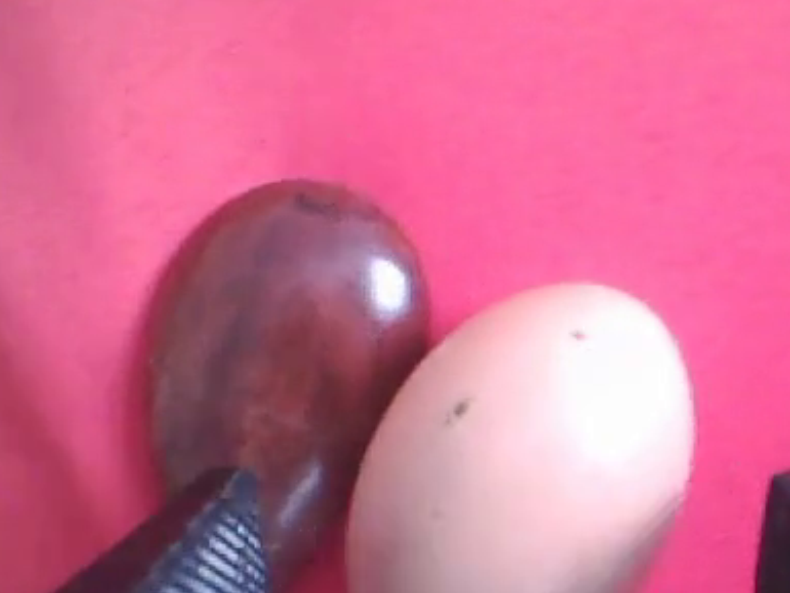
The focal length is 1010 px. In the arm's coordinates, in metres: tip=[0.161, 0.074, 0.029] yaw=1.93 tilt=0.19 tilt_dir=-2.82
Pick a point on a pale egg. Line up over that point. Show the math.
Pale egg: pixel (522, 475)
Spot straight below the gripper: (520, 545)
Offset right in the image ≈ 0.000 m
Offset up in the image ≈ 0.009 m
Image right, in the arm's axes = (cos(yaw), sin(yaw)) = (cos(1.93), sin(1.93)) = (-0.352, 0.936)
Image up, in the arm's axes = (-sin(yaw), cos(yaw)) = (-0.936, -0.352)
Move = offset right · image right + offset up · image up = 0.000 · (-0.352, 0.936) + 0.009 · (-0.936, -0.352) = (-0.008, -0.003) m
Goal = tip + move = (0.161, 0.074) + (-0.008, -0.003) = (0.153, 0.071) m
Length of the move = √((-0.008)² + (-0.003)²) = 0.009 m
Already lined up (within 0.02 m)? 0.009 < 0.02, so yes
